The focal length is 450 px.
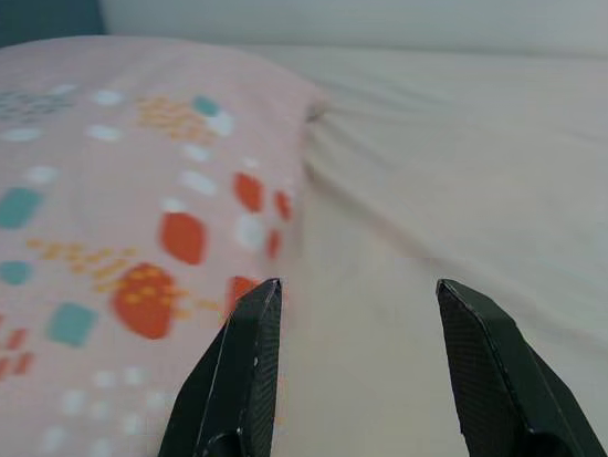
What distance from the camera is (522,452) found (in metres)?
0.07

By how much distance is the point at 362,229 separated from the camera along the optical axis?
41.8cm

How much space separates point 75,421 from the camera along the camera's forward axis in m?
0.17

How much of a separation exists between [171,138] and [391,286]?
204 millimetres

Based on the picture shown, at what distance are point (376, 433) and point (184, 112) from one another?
27.8cm

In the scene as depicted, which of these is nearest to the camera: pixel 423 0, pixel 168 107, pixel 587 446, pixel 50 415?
pixel 587 446

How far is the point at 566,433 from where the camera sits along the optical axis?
65mm

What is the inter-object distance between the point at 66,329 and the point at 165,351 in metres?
0.04

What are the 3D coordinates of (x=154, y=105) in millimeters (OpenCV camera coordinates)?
(-119, -97, 359)

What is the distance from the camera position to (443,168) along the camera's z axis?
515 mm

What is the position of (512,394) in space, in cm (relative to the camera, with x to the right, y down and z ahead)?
(3.4, 2.7, 7.1)

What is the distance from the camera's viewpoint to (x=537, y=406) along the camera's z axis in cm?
6.9

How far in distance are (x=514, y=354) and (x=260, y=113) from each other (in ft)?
1.29

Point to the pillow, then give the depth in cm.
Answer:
[104,230], 23.7 cm

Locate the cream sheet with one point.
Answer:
(501, 174)

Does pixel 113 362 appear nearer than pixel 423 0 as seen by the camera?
Yes

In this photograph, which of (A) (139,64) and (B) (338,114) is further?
(B) (338,114)

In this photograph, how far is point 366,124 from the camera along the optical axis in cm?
61.3

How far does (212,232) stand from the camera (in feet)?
0.89
